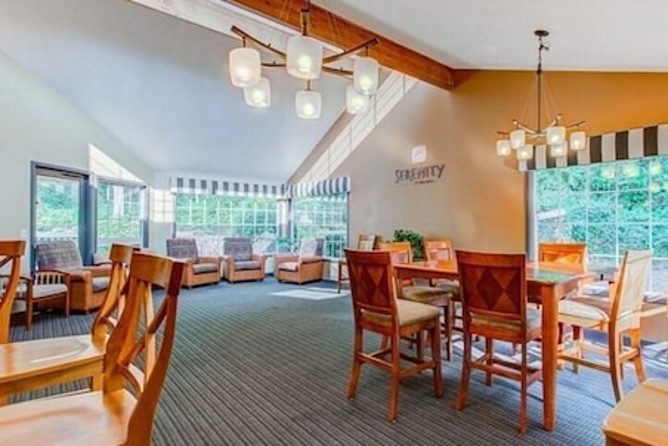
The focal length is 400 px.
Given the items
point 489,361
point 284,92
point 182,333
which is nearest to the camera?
point 489,361

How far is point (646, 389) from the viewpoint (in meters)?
1.21

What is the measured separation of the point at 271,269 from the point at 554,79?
6.80 meters

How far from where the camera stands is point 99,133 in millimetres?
6663

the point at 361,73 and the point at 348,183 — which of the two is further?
the point at 348,183

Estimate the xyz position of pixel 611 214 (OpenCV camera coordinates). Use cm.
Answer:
(303, -9, 406)

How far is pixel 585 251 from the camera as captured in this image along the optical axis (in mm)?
3408

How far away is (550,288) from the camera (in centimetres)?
221

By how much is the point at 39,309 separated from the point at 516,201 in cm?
626

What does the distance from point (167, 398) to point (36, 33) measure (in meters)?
4.55

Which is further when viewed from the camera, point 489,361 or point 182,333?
point 182,333

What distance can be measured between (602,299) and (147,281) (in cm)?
409

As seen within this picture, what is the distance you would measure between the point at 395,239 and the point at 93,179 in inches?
188

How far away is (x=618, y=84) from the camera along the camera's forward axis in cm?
389

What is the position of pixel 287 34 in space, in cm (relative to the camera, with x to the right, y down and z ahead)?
(-54, -232, 503)

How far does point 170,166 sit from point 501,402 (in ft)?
24.3

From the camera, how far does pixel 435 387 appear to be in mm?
2680

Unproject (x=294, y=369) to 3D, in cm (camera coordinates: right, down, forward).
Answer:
(-30, 120, 323)

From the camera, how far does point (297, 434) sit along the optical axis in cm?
221

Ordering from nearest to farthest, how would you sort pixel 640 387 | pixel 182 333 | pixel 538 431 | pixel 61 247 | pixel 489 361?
1. pixel 640 387
2. pixel 538 431
3. pixel 489 361
4. pixel 182 333
5. pixel 61 247

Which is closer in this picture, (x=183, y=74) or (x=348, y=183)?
(x=183, y=74)

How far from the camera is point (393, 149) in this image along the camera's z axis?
6.83m

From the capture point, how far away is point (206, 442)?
219 cm
